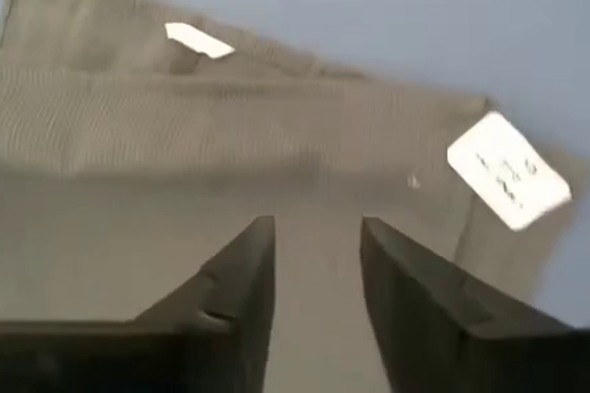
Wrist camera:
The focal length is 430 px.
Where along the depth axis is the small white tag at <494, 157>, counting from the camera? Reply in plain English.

20.9 cm, roughly.

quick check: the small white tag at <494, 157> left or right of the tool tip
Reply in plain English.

The answer is right.

